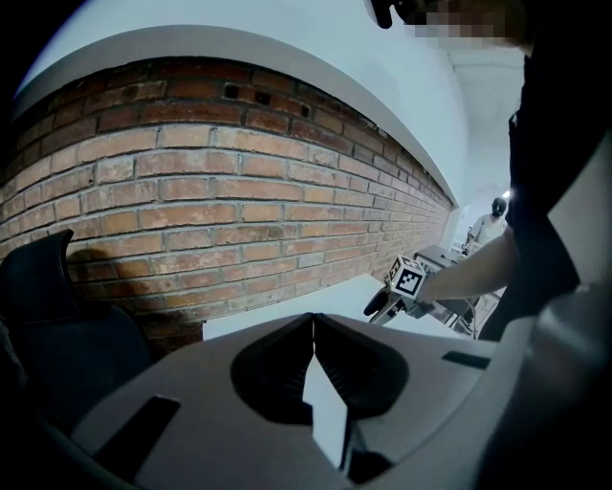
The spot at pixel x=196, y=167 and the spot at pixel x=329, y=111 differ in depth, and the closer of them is the spot at pixel x=196, y=167.
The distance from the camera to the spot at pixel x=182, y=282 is 31.6 cm.
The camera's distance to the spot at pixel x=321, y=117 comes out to 34.4 cm.
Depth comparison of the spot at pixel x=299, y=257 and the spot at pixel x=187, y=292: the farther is the spot at pixel x=299, y=257.
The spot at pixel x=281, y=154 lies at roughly 33.9 cm from the camera.
